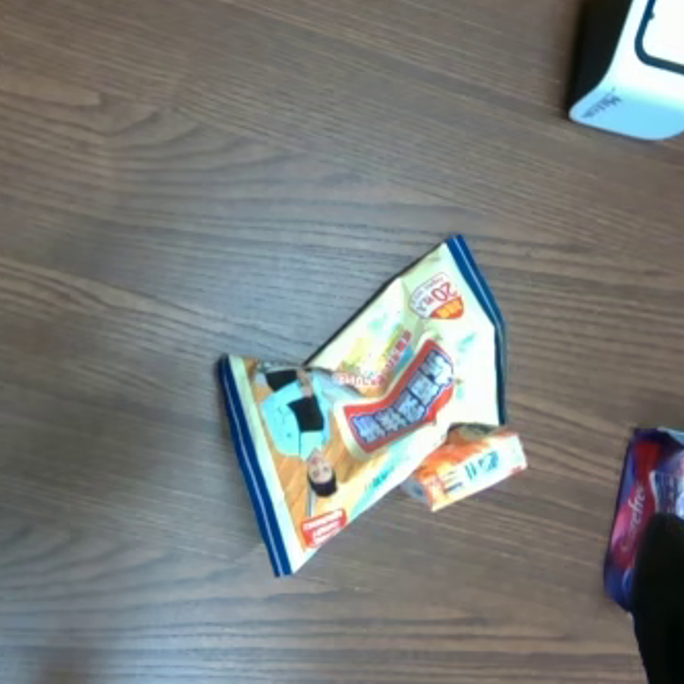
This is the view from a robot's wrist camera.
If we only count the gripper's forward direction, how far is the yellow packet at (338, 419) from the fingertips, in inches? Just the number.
10.9

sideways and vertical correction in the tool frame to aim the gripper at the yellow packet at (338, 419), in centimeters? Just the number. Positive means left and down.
(-4.2, 17.1)

